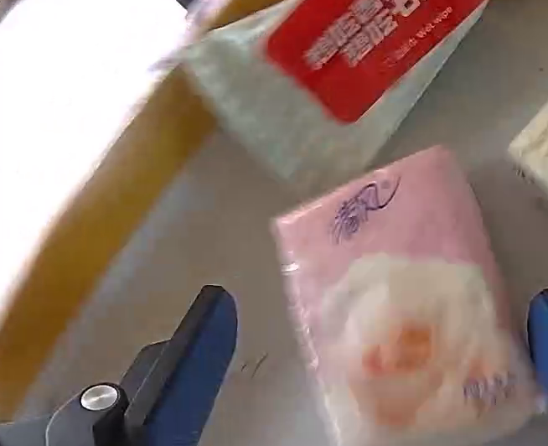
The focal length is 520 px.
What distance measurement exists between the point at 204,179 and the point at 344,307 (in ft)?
0.282

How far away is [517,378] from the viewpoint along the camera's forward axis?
106 millimetres

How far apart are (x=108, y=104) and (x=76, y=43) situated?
1.564ft

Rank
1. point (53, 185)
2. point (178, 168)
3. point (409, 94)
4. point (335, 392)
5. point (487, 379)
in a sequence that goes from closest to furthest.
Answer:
point (487, 379), point (335, 392), point (409, 94), point (178, 168), point (53, 185)

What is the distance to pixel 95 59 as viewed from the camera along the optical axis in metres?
1.726

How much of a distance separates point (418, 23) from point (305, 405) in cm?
12.3

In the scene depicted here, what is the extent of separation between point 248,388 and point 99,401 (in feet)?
0.300

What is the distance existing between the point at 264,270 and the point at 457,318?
0.245ft

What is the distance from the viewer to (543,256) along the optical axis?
0.128m

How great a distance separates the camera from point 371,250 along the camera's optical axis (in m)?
0.132

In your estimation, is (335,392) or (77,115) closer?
(335,392)

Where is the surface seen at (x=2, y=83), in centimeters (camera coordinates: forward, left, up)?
(213.5, 131.8, 59.6)

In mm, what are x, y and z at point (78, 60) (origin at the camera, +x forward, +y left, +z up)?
(1796, 767, 581)

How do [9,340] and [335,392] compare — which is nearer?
[335,392]

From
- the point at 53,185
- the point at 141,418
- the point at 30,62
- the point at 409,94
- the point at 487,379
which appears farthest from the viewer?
the point at 30,62

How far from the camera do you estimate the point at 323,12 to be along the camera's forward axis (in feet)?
0.486

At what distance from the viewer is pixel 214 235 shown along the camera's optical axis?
0.616 feet

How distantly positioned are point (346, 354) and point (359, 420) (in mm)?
18

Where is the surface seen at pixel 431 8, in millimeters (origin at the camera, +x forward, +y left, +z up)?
(140, -46, 64)

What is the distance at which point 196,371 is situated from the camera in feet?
0.322

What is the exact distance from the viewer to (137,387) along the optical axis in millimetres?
87

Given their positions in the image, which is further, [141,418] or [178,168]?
[178,168]

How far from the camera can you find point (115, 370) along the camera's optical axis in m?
0.199
